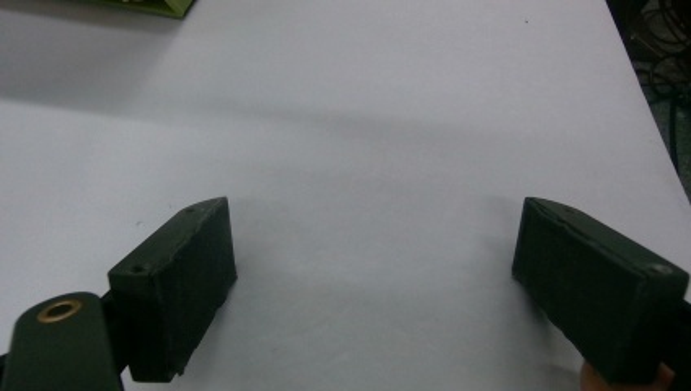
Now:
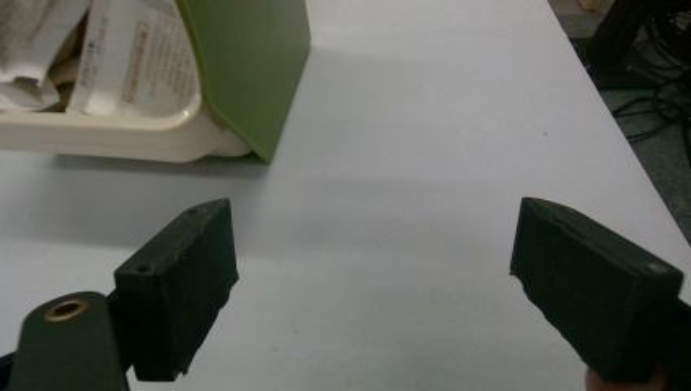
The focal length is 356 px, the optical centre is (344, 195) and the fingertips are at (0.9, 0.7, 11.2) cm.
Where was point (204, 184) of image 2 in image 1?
[102, 35]
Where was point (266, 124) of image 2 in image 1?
out of view
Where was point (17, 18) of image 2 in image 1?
out of view
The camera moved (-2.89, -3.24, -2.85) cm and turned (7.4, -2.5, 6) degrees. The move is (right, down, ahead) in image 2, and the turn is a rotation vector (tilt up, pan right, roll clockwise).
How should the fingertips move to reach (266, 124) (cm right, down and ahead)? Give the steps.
In image 1: out of view, so can't triangulate
Depth ≈ 18.2 cm
Right of the camera = (x - centre x) × depth / focal length = (266 - 344) × 18.2 / 356 = -4.0 cm
Down from the camera = (y - centre y) × depth / focal length = (124 - 195) × 18.2 / 356 = -3.6 cm
From the fingertips = (right, down, depth) - fingertips = (-4.0, -3.6, 18.2) - (0.9, 0.7, 11.2) = (-4.9, -4.3, 7.0) cm
Between the fingers? no
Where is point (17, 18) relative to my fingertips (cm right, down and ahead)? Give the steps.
In image 1: out of view, so can't triangulate
Depth ≈ 13.6 cm
Right of the camera = (x - centre x) × depth / focal length = (17 - 344) × 13.6 / 356 = -12.5 cm
Down from the camera = (y - centre y) × depth / focal length = (18 - 195) × 13.6 / 356 = -6.8 cm
From the fingertips = (right, down, depth) - fingertips = (-12.5, -6.8, 13.6) - (0.9, 0.7, 11.2) = (-13.4, -7.5, 2.4) cm
Between the fingers? no
